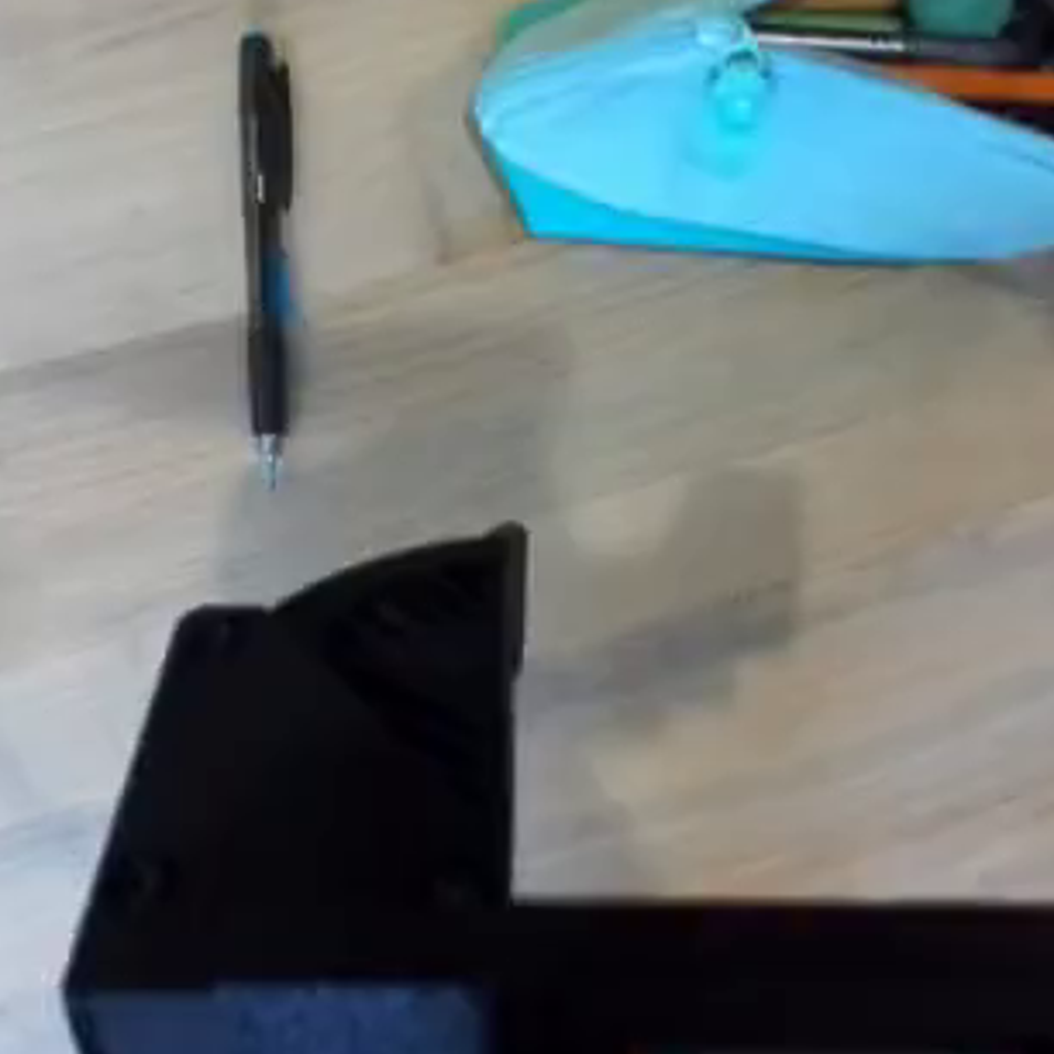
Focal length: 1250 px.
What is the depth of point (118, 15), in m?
0.400
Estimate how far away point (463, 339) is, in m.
0.421
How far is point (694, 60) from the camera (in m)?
0.341
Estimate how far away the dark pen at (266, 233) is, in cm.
40.0
